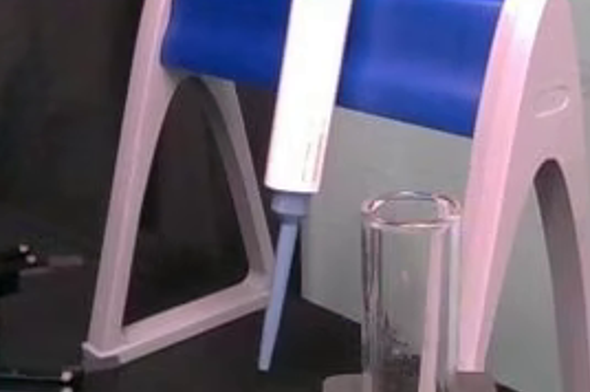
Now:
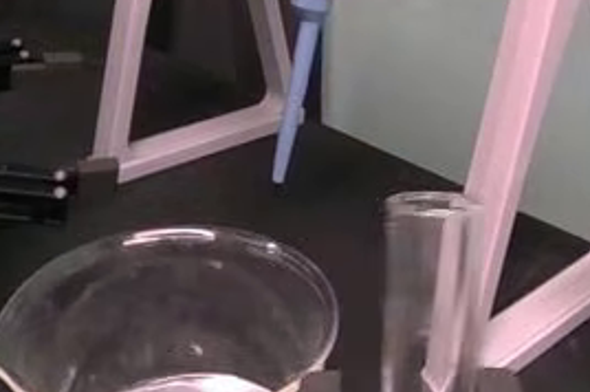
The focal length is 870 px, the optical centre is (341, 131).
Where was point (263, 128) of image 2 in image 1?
[247, 306]
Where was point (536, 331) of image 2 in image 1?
out of view
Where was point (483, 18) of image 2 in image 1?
[451, 184]
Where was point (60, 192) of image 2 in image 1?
out of view
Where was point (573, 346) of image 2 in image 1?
out of view
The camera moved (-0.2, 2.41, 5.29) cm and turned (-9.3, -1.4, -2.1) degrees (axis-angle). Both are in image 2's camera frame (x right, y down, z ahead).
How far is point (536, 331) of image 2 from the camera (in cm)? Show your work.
Match in image 1: out of view, so can't triangulate
Estimated depth ≈ 42.5 cm
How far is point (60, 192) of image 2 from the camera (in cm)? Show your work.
Match in image 1: out of view, so can't triangulate
Estimated depth ≈ 37.5 cm
